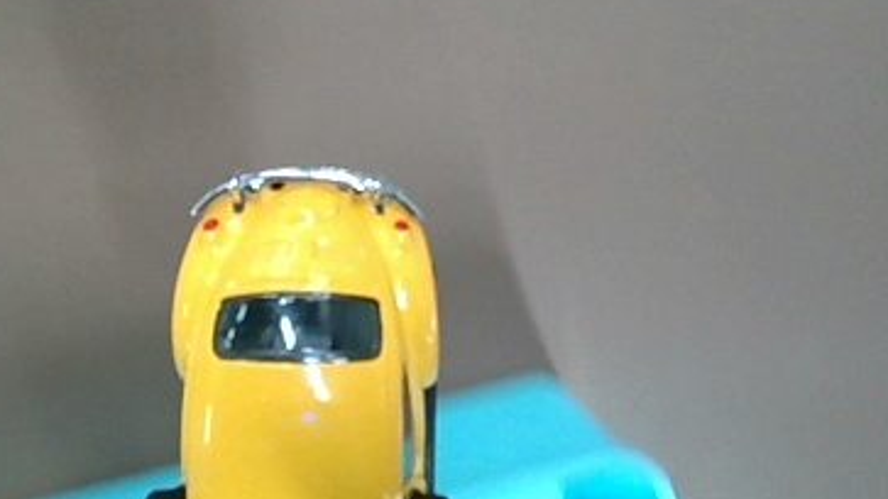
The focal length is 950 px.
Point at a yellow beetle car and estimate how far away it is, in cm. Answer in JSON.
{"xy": [302, 336], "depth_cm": 14.9}
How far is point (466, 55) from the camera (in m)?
0.33
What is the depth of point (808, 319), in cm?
33.9
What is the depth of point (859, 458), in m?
0.35
